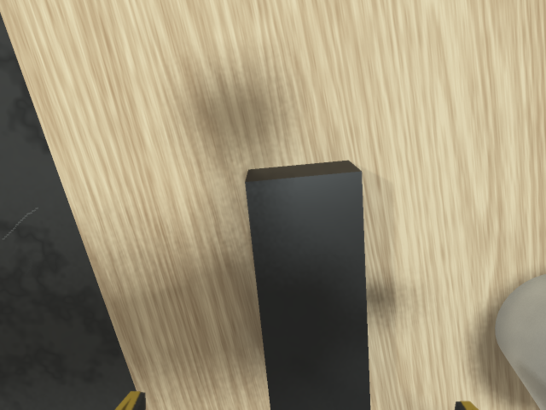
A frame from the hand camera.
distance camera the block located at (311,284) 19.1 cm
distance camera the spot at pixel (310,90) 19.8 cm
distance camera the spot at pixel (351,351) 20.1 cm
distance camera the spot at pixel (416,255) 22.1 cm
distance camera the spot at pixel (184,213) 21.4 cm
